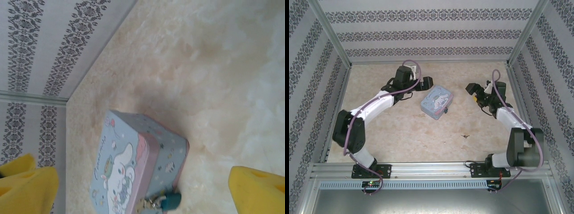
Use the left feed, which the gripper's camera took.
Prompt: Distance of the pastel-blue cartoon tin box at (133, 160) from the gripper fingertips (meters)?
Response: It's 0.128m.

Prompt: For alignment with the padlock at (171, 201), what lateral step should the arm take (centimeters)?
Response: I'd say 4.0cm right.

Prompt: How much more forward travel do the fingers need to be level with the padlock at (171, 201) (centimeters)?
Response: 9.1cm or so.

